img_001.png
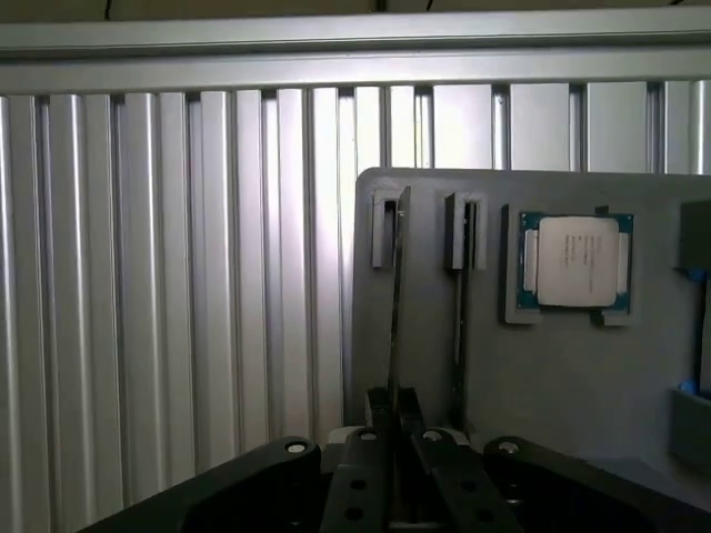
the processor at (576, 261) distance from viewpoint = 20.5 cm.
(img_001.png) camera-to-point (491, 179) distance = 21.8 cm.
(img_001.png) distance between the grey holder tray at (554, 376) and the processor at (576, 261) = 6.0 cm.
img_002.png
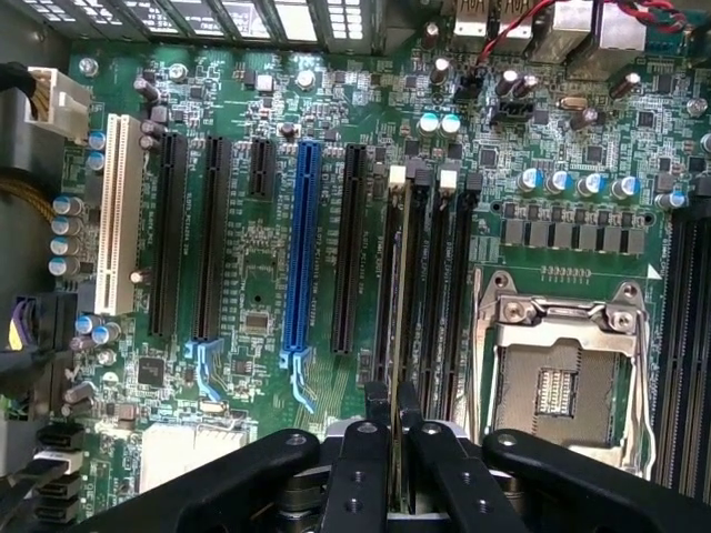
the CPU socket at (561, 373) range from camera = 18.9 cm.
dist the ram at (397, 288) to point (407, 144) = 6.3 cm.
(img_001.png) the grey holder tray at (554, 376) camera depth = 22.0 cm.
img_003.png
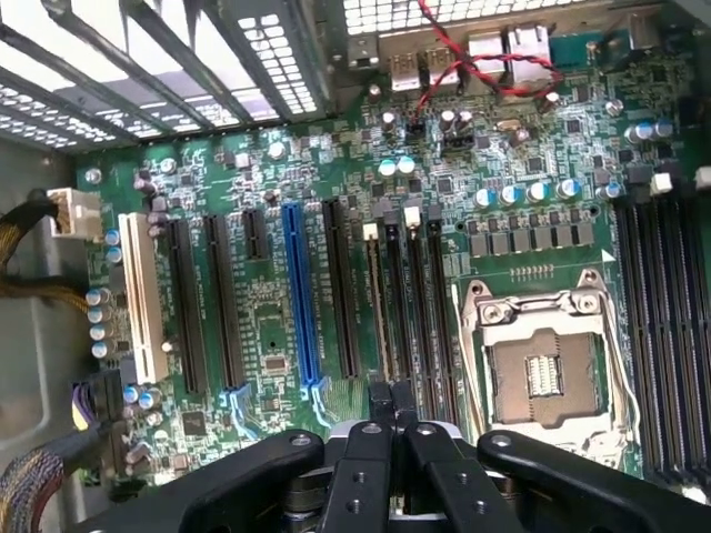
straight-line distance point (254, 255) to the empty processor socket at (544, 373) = 15.5 cm.
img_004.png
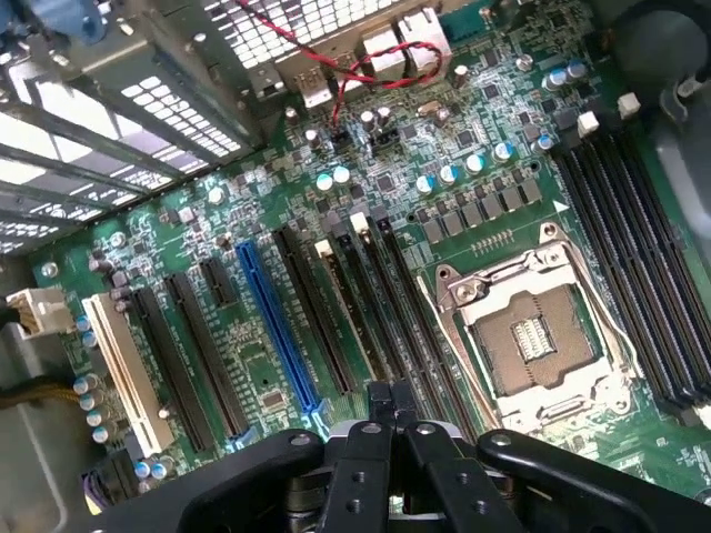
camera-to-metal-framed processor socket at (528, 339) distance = 21.7 cm.
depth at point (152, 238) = 23.0 cm.
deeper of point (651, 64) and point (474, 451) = Point (651, 64).
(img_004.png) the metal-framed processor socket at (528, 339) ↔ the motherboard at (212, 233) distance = 16.9 cm.
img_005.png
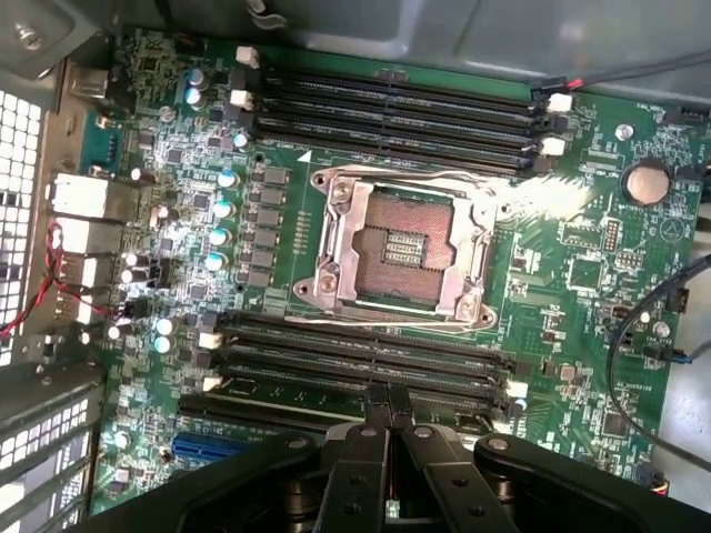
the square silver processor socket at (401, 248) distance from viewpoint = 21.8 cm.
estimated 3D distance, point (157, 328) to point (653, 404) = 25.2 cm.
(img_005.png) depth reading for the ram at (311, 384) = 21.8 cm.
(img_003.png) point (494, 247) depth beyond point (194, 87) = 3.7 cm.
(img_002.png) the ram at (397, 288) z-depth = 19.1 cm.
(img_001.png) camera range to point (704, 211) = 20.0 cm.
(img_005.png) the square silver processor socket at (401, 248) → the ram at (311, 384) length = 8.1 cm.
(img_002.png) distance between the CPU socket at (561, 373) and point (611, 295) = 4.0 cm.
